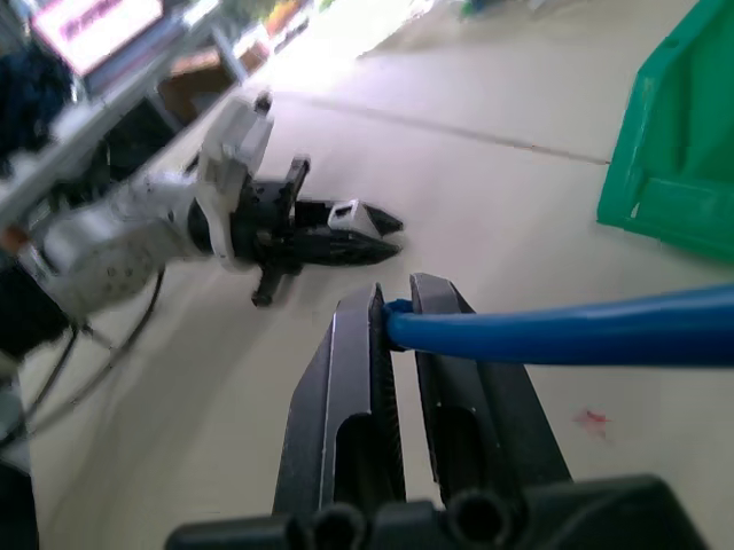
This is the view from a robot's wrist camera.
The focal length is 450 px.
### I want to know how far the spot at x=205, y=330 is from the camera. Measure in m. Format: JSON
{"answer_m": 0.344}

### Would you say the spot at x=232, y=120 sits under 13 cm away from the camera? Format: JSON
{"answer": false}

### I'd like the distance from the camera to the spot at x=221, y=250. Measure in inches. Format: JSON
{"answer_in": 11.9}

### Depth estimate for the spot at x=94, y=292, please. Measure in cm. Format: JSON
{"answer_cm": 31.2}

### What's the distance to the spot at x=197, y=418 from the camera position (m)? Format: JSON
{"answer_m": 0.295}

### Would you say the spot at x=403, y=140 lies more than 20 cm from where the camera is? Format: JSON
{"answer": true}

